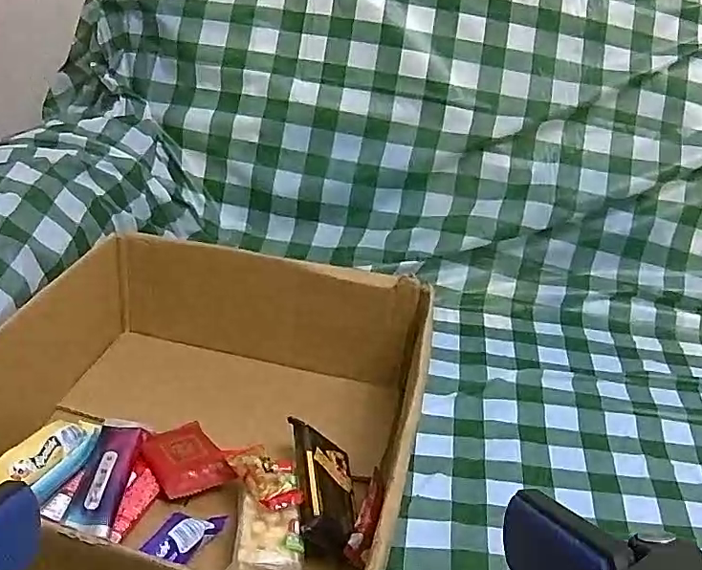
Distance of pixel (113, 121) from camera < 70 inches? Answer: yes
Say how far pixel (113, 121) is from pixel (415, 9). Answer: about 14.7 inches
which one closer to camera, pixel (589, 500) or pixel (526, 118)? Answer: pixel (589, 500)
